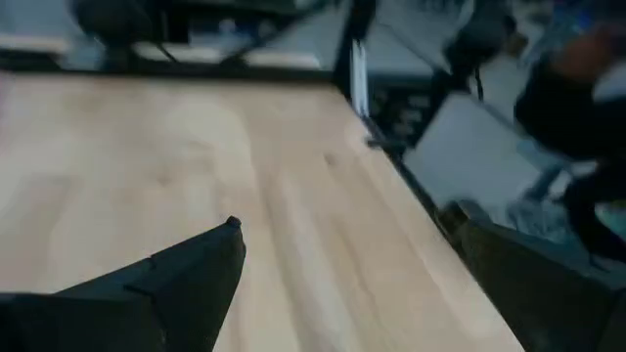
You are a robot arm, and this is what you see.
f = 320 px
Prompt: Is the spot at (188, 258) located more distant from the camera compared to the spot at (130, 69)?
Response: No.

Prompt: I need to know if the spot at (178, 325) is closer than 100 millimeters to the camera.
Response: Yes.

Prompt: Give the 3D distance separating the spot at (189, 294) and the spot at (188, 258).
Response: 11 millimeters.

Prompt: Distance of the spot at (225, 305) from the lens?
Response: 84 millimeters.

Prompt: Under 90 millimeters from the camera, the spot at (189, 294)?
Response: Yes.

